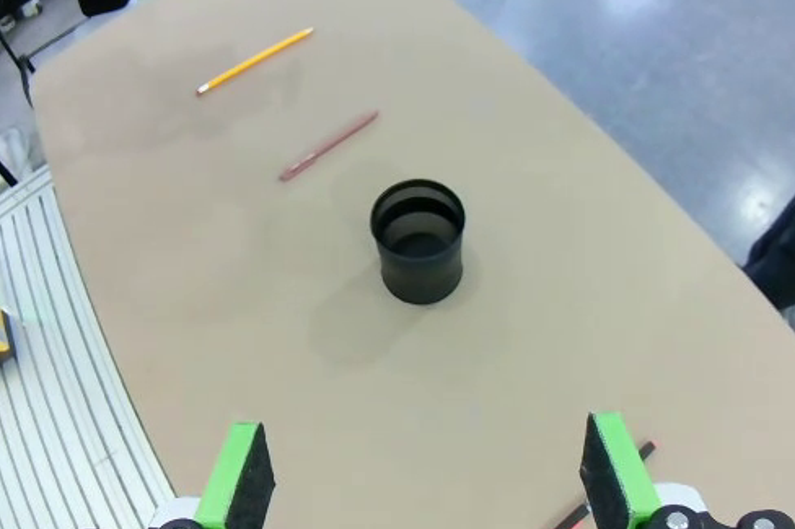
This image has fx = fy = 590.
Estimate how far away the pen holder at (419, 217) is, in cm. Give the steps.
True size ≈ 11.8 cm
Edges: (417, 179), (417, 303)
Apparent size = 303 - 179 = 124 px
Distance from the camera = focal length × true size / apparent size = 590 × 11.8 / 124 = 56.1 cm
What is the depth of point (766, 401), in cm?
51.4
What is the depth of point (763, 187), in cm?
173.8
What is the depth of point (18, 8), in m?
2.24
